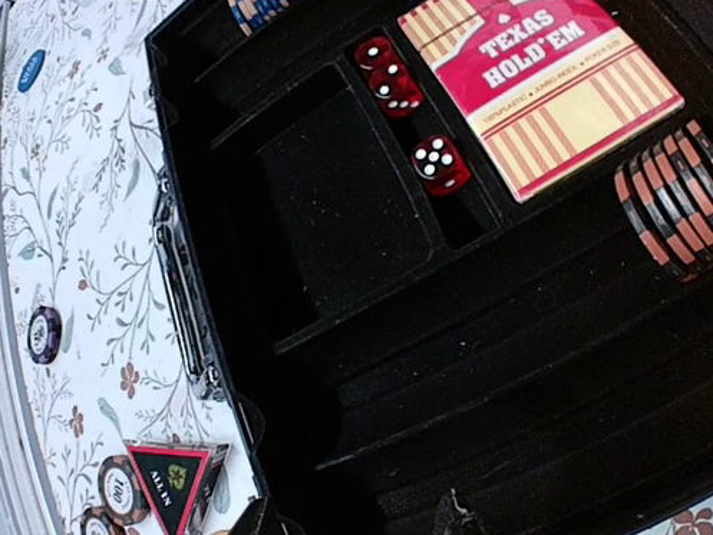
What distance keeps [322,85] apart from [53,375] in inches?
9.90

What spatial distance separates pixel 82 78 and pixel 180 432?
11.58 inches

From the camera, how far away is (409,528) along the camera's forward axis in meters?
0.152

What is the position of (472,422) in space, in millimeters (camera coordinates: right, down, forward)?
(37, 49, 147)

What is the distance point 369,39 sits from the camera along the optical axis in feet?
0.605

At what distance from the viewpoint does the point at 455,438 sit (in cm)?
15.1

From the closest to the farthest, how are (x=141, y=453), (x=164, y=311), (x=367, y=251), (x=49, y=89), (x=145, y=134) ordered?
(x=367, y=251) < (x=141, y=453) < (x=164, y=311) < (x=145, y=134) < (x=49, y=89)

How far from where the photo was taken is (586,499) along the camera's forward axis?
0.126 m

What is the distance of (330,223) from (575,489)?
0.435 ft

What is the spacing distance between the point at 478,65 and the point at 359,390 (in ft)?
0.404

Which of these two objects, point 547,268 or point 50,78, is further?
point 50,78

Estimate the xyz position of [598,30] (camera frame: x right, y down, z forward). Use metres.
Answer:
(0.082, -0.080, 0.138)

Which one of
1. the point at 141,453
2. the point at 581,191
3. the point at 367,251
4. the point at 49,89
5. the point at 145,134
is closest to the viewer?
the point at 581,191

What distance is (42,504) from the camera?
26.6 centimetres

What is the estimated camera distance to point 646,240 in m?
0.111

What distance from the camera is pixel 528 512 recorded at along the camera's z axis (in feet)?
0.444

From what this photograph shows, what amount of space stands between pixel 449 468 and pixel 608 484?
0.053 metres

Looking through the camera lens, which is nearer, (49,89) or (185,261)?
(185,261)

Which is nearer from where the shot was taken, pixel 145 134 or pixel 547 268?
pixel 547 268

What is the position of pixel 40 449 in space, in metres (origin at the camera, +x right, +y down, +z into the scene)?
(-0.218, 0.126, 0.274)

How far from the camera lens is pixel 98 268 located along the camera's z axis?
270 millimetres

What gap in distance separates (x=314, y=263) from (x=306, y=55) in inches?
4.01

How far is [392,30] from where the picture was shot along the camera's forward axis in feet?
0.585
